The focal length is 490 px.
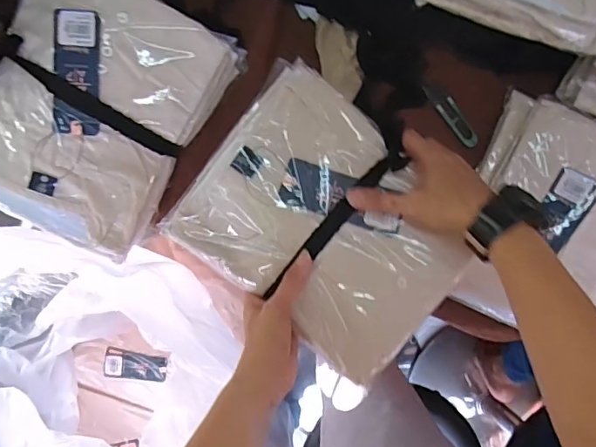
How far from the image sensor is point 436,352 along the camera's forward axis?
4.216ft

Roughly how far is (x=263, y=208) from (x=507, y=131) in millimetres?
333

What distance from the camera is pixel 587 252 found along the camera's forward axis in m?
0.597

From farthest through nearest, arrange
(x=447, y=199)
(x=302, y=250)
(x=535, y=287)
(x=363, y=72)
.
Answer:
(x=363, y=72) → (x=302, y=250) → (x=447, y=199) → (x=535, y=287)

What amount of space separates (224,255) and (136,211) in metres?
0.122

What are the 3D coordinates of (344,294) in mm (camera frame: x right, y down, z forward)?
(45, 68, 471)

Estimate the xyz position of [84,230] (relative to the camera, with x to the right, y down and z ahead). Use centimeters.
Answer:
(-22.9, 0.7, 51.8)

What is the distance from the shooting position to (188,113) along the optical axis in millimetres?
530

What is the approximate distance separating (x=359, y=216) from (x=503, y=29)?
275 millimetres

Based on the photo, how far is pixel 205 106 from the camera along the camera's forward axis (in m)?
0.545

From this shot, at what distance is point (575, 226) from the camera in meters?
0.588

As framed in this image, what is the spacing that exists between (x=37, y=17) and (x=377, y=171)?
0.373 meters

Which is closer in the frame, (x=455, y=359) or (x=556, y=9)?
(x=556, y=9)

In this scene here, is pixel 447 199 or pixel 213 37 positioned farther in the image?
pixel 213 37

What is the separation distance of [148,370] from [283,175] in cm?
59.8

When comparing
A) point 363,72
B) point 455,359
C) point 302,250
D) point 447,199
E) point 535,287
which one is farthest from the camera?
point 455,359

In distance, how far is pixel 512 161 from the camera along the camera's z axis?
59.4 cm

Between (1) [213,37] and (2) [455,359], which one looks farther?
(2) [455,359]

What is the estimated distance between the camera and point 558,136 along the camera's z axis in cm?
57.5

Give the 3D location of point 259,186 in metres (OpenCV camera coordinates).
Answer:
(-0.038, -0.037, 0.474)

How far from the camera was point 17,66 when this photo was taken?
498 millimetres

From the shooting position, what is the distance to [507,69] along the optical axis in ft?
2.029

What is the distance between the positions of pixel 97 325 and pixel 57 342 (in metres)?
0.141
